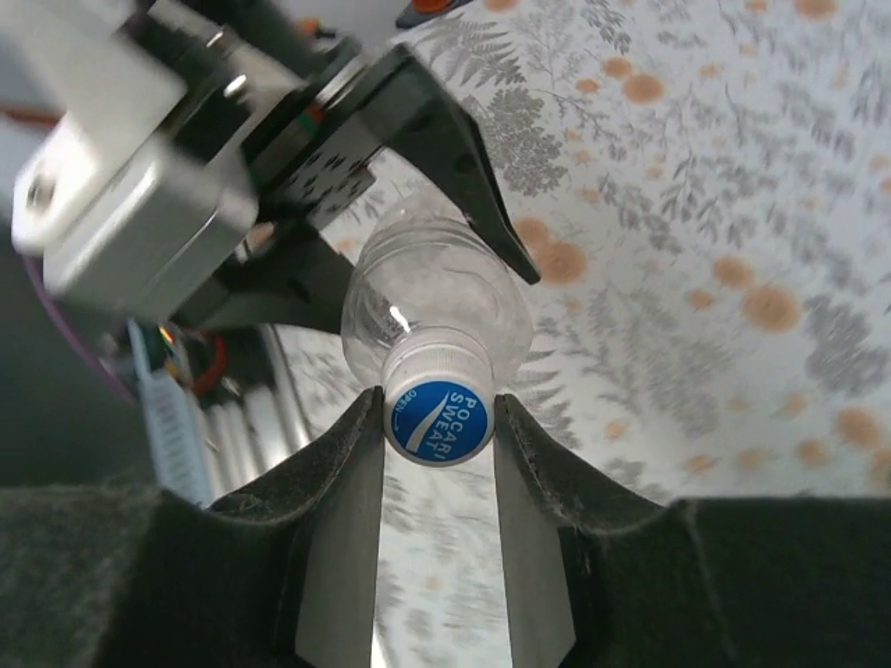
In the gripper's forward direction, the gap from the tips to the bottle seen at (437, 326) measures 1 in.
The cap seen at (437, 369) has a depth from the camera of 6 in.
